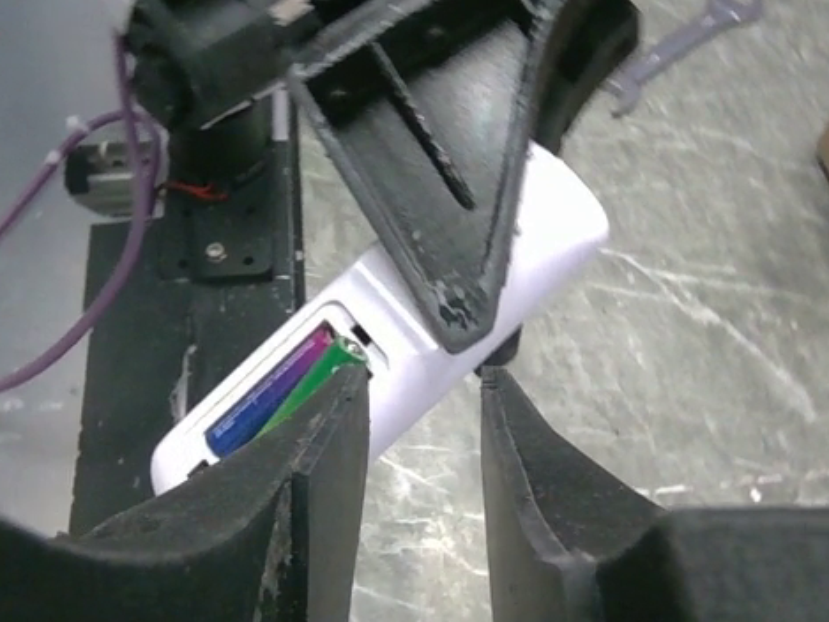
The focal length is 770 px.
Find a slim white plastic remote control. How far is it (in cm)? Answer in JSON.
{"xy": [366, 308], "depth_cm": 20.0}
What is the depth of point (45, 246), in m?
0.480
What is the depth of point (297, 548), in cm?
8.0
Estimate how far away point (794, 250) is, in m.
0.548
